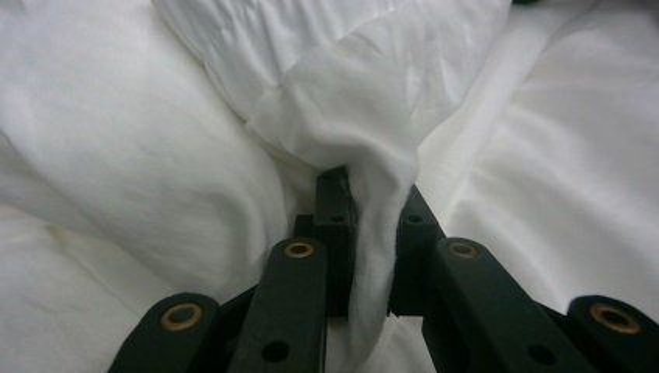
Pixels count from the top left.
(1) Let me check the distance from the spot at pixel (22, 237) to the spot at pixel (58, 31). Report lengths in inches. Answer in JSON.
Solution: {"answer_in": 2.8}
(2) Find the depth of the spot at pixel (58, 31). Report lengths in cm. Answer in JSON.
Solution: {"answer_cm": 11.3}
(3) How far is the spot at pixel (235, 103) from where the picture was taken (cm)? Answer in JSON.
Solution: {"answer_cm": 10.5}
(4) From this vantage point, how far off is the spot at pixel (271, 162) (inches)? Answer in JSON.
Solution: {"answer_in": 4.0}
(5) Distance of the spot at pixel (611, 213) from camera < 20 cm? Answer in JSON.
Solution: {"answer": true}
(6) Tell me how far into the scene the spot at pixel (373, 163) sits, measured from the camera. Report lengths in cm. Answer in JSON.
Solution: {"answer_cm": 8.7}
